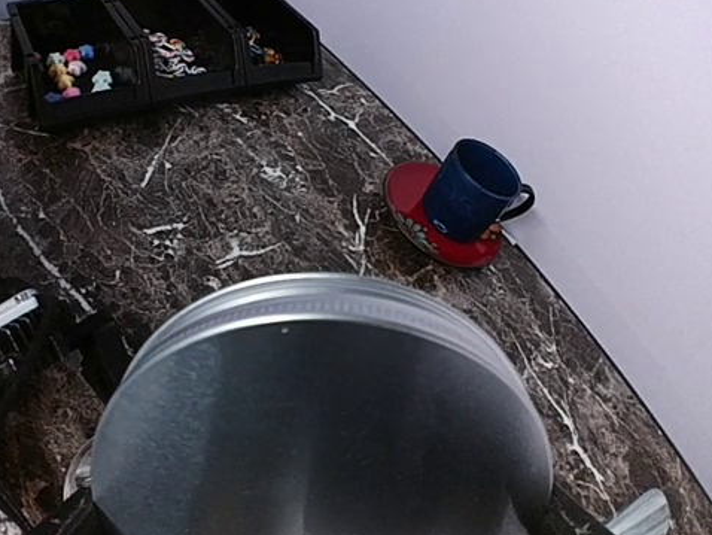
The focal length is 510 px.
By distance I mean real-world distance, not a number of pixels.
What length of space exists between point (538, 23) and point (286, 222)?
1.248ft

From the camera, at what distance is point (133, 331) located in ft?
1.208

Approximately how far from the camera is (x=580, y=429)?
49.7cm

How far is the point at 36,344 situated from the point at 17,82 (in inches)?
17.45

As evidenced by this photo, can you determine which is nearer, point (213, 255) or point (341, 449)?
point (341, 449)

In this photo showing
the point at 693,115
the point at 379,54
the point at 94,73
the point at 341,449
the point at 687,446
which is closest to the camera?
the point at 341,449

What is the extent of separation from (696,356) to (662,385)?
0.203 ft

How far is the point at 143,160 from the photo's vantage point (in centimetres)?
47.2

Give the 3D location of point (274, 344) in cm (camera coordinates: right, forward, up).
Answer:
(-1.1, 6.8, -1.0)

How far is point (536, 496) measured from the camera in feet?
0.260

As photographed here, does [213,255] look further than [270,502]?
Yes

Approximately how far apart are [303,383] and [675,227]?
0.573 metres

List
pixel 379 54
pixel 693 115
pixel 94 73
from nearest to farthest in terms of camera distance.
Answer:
pixel 693 115
pixel 94 73
pixel 379 54

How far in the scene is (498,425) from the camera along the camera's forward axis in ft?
0.243

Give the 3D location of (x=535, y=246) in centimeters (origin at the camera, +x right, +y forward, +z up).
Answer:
(23.5, 64.1, 2.6)

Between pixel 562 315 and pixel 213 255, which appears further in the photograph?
pixel 562 315

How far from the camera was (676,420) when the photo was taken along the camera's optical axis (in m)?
0.555

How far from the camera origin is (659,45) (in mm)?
448

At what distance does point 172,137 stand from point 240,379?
49.6cm

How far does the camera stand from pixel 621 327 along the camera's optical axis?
0.584 m

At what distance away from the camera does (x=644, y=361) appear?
573mm

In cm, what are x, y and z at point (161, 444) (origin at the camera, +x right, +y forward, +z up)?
(-2.9, 7.1, -2.7)

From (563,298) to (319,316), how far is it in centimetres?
63.2
